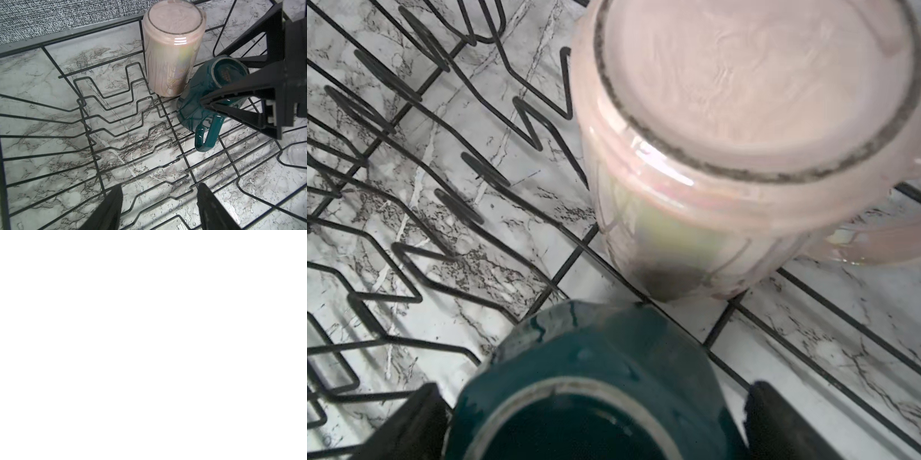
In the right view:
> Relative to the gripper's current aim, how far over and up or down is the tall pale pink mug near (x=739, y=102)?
right by 31 mm and up by 68 mm
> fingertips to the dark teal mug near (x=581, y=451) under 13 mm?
no
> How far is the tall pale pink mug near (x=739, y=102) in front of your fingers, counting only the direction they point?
18 mm
